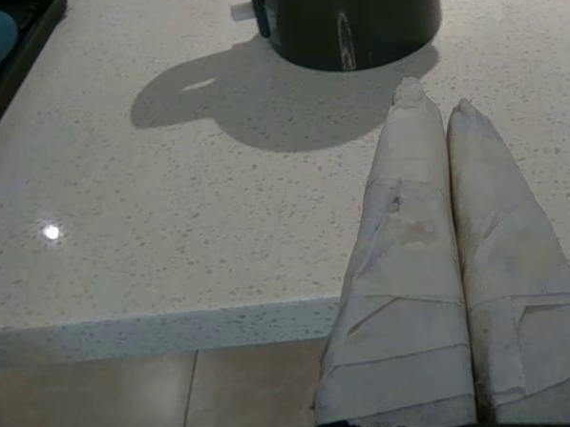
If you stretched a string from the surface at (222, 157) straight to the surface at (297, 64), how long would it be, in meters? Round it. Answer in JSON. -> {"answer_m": 0.10}
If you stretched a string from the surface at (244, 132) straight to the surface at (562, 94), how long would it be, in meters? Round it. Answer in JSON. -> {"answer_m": 0.21}
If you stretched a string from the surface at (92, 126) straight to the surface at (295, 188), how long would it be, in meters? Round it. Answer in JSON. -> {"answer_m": 0.17}
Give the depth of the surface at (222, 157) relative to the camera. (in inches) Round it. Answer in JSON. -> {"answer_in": 16}
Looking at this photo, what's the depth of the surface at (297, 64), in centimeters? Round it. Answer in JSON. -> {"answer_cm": 45}
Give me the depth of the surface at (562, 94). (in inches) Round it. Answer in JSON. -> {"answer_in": 15}
